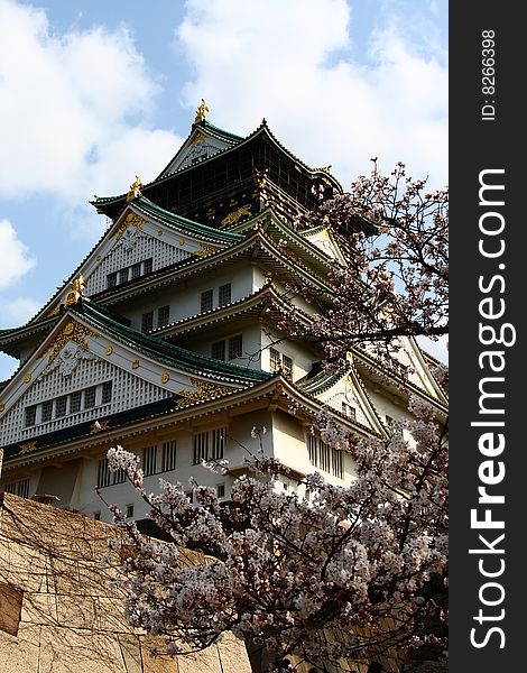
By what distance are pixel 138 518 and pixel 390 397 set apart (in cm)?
1185

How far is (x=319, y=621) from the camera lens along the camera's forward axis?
805 cm

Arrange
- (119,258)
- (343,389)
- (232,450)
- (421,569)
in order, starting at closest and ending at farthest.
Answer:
(421,569), (232,450), (343,389), (119,258)

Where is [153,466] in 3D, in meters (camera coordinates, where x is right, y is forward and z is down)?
(-3.04, 23.58, 3.57)

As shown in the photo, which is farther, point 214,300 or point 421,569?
point 214,300

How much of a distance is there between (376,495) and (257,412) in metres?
14.0

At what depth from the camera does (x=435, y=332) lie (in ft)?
33.3

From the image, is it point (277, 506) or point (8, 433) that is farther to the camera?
point (8, 433)

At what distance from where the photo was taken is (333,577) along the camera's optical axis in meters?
7.29

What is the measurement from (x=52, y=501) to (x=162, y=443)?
3349 millimetres

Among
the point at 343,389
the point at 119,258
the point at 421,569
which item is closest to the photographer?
the point at 421,569

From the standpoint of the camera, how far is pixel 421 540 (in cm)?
753

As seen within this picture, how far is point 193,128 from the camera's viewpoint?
40.3 m

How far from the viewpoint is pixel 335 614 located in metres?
7.98

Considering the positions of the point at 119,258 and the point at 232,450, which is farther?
the point at 119,258

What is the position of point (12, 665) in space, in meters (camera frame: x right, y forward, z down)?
(-2.70, 9.24, 3.55)

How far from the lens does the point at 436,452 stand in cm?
834

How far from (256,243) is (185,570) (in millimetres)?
19208

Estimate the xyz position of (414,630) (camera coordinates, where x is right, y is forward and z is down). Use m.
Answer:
(1.43, 8.09, 2.78)

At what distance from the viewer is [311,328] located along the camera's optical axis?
38.3ft

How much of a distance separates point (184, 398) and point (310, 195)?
1689cm

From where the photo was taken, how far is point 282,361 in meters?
26.3

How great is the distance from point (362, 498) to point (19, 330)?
26019 millimetres
